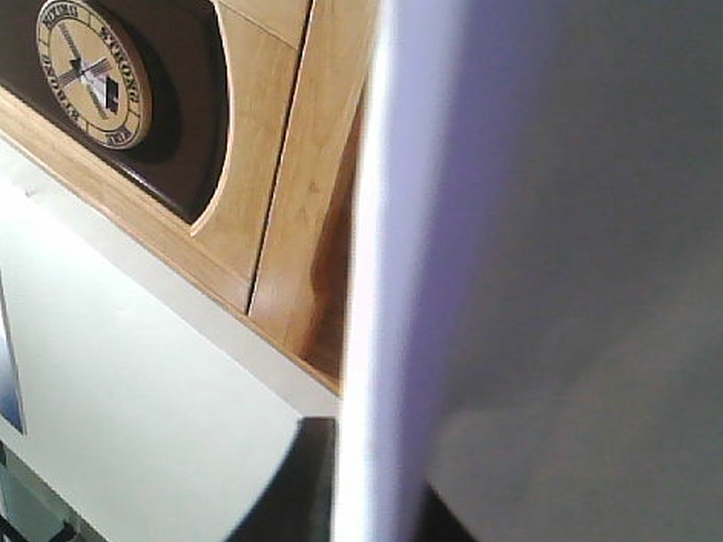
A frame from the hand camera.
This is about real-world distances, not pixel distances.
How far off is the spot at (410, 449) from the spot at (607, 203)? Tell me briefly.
13.4 cm or so.
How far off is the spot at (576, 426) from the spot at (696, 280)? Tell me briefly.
10.9 cm or so.
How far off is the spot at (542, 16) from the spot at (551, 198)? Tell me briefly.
7.8 cm or so.
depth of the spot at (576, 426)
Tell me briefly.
Roughly 39.7 cm.
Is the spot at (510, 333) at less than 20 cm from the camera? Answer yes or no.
No.
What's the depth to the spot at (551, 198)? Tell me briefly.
The spot at (551, 198) sits about 33.0 cm away.
